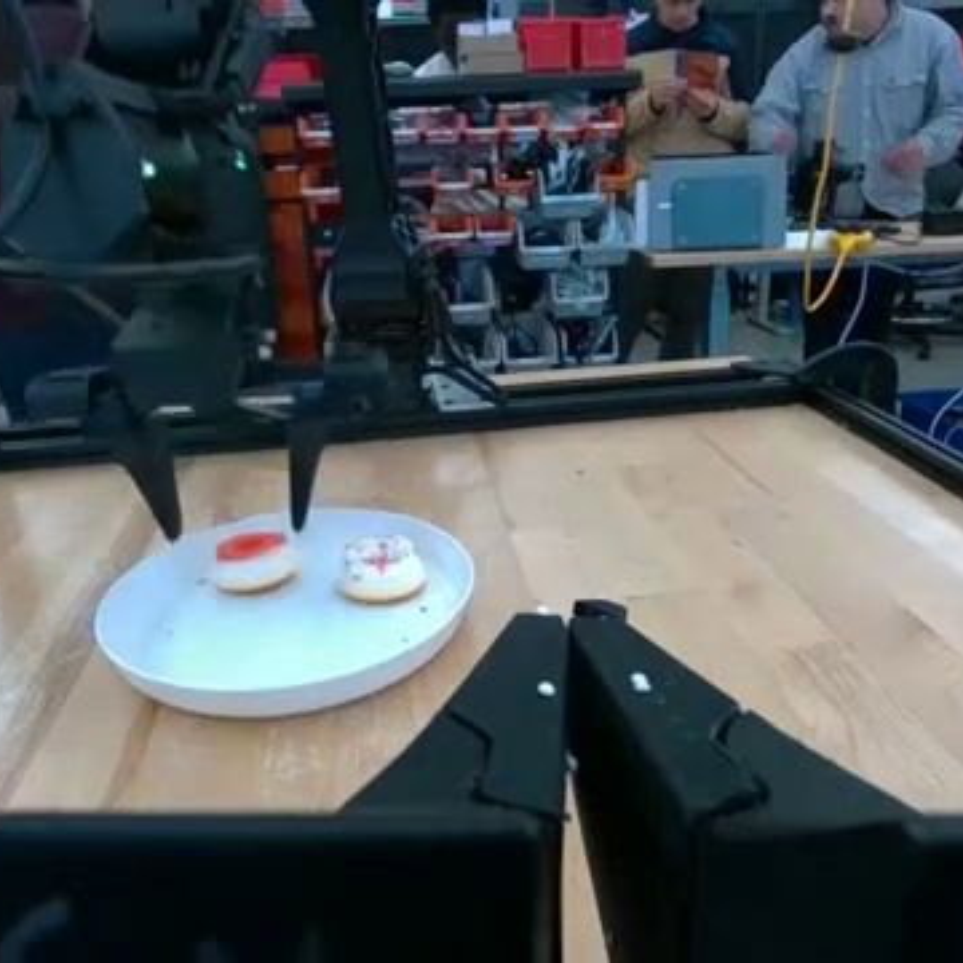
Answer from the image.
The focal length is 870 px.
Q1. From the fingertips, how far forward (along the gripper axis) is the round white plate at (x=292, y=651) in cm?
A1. 28 centimetres

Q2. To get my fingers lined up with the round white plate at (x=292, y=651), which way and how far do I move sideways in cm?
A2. left: 10 centimetres

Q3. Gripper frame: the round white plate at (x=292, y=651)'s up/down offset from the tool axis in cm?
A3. down: 18 centimetres

